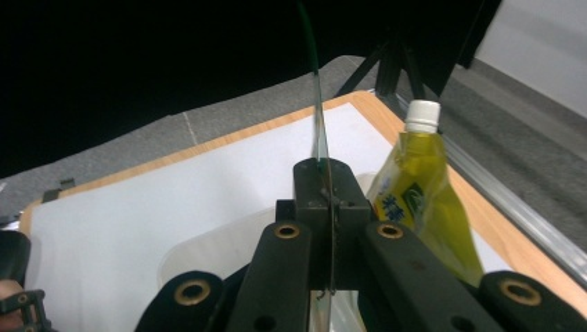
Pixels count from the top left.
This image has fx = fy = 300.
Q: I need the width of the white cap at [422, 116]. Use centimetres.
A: 1.9 cm
